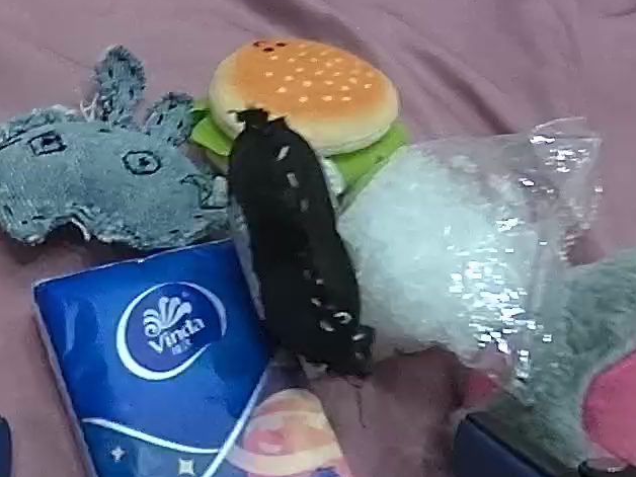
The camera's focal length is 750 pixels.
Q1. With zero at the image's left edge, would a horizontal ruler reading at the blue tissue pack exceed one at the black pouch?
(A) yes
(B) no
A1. B

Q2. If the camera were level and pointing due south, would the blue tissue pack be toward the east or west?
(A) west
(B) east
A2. B

